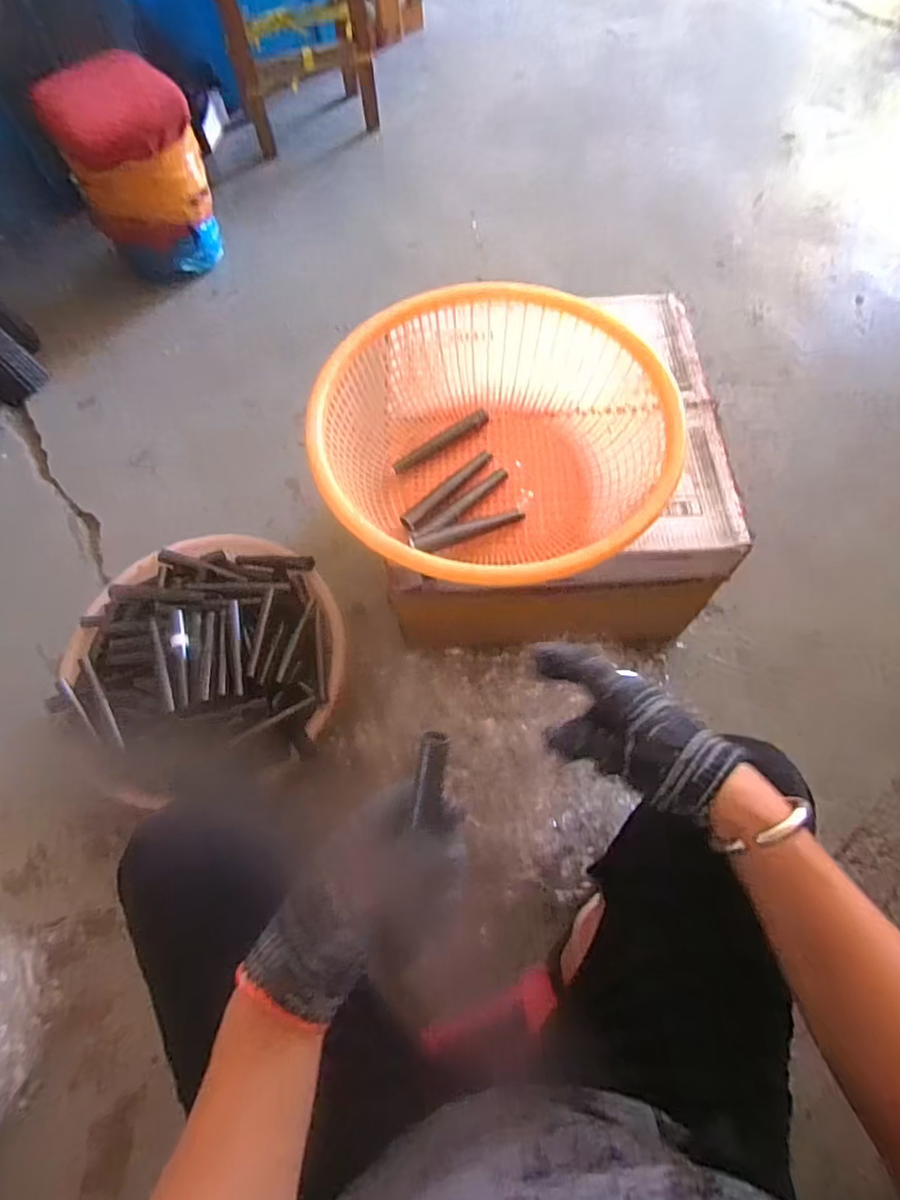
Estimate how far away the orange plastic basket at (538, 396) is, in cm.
69.5
